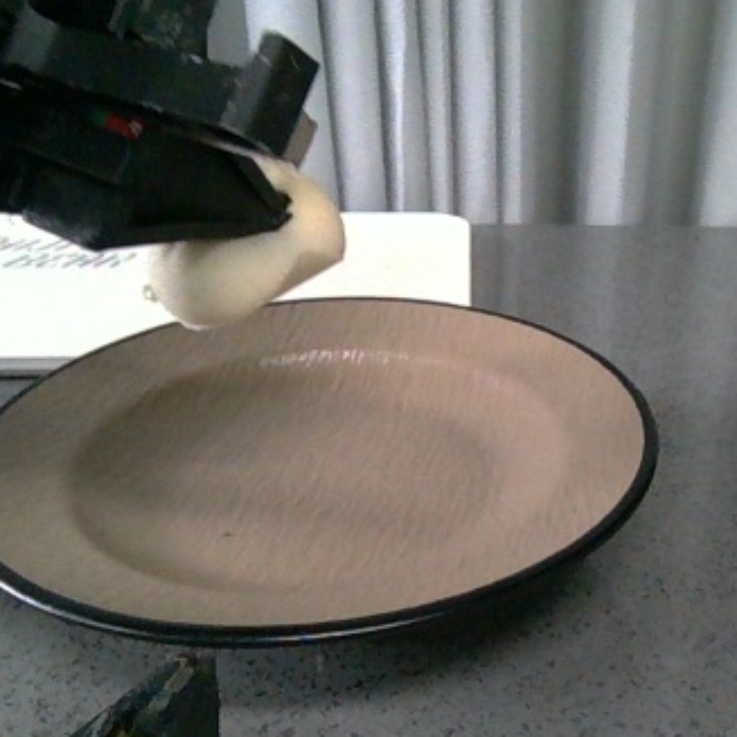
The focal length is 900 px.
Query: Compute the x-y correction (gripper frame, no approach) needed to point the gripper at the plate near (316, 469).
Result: It's 7.3 cm left and 9.4 cm down.
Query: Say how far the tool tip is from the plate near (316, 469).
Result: 24.6 cm in a straight line.
